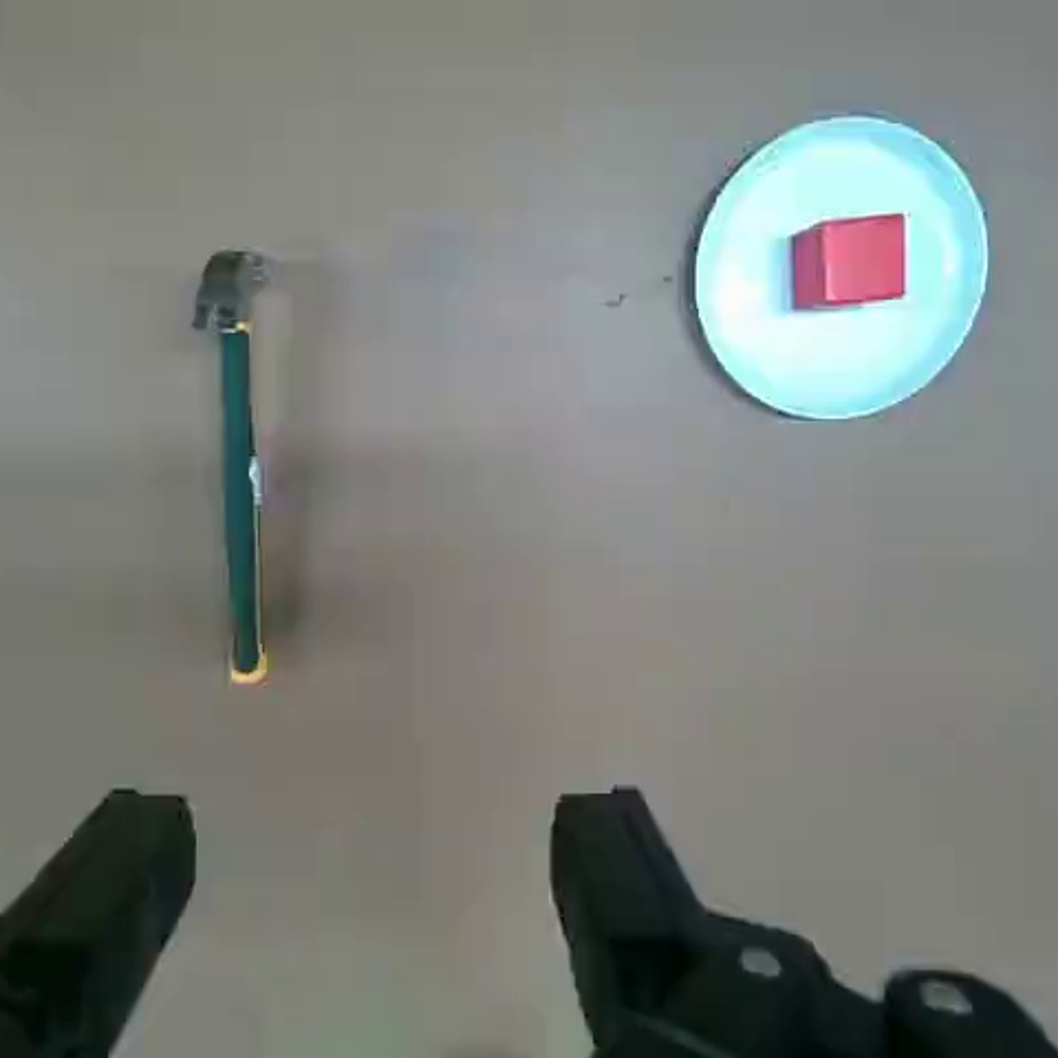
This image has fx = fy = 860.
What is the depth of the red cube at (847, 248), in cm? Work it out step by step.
Real size ≈ 4.9 cm
Opposite edges: (844, 218), (853, 302)
Size in the image = √((853 - 844)² + (302 - 218)²) = 84 px
Distance from the camera = focal length · real size / size in the image = 860 · 4.9 / 84 = 50.2 cm
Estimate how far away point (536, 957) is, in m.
0.646
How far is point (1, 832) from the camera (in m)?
0.634
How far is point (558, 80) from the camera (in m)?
0.540
